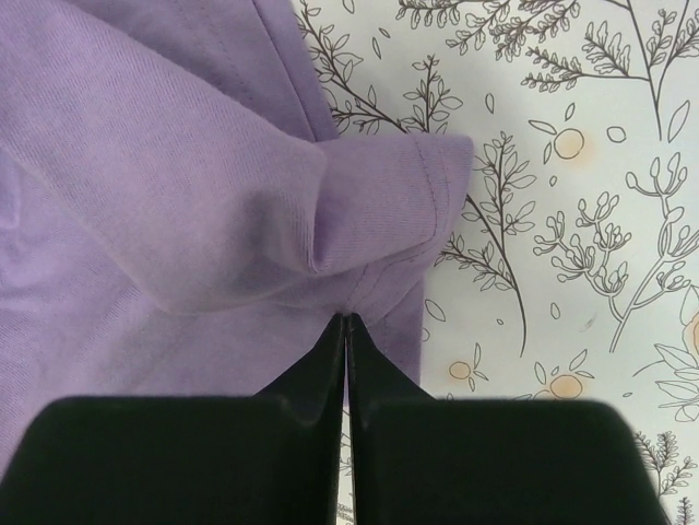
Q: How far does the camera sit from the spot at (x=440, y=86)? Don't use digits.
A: thirteen centimetres
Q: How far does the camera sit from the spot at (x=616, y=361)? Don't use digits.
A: sixteen centimetres
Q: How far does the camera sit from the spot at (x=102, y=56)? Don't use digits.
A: nine centimetres
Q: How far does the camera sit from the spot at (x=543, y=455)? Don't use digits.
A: three centimetres
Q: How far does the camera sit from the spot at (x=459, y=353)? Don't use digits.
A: sixteen centimetres
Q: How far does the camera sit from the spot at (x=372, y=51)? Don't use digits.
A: twelve centimetres
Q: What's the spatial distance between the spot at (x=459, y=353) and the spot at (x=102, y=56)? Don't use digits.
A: fourteen centimetres
